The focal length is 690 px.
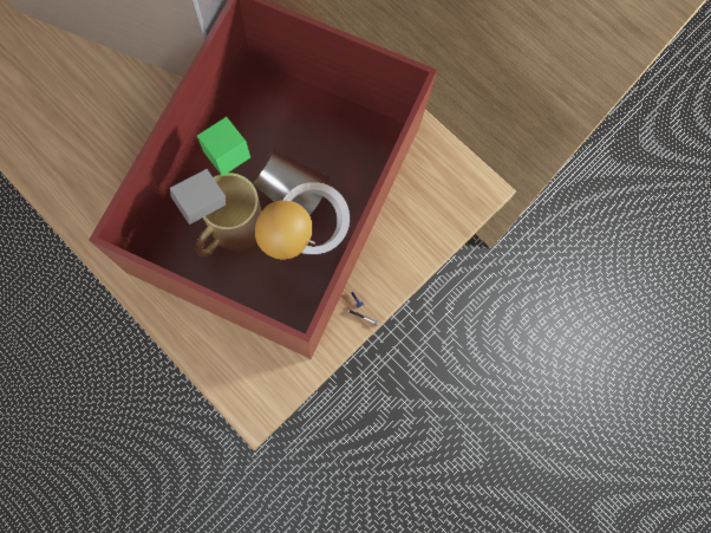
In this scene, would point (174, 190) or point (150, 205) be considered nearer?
point (174, 190)

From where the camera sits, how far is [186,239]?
1.016 meters

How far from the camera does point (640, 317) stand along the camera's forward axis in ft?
6.485

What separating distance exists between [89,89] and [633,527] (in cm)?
167.3

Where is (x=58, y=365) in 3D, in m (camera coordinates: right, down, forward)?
(-0.814, 0.271, 1.869)

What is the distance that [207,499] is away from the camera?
1804 millimetres

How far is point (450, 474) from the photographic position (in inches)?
72.77

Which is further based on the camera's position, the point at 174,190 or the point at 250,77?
the point at 250,77

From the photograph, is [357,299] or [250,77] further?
[250,77]

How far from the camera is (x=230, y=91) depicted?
1072 mm

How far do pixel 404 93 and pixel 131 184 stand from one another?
40.4cm

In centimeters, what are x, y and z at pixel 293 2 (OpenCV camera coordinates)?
(-10.3, -43.5, 112.6)

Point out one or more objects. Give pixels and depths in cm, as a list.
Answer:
- block [223, 145]: 89.2 cm
- cup [287, 176]: 95.3 cm
- mug [232, 216]: 102.4 cm

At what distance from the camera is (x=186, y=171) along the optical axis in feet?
3.399

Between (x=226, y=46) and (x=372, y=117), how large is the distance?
249 mm

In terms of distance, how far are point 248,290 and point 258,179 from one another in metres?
0.164

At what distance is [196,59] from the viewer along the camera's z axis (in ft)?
2.969

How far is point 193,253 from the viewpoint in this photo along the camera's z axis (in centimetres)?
101.1
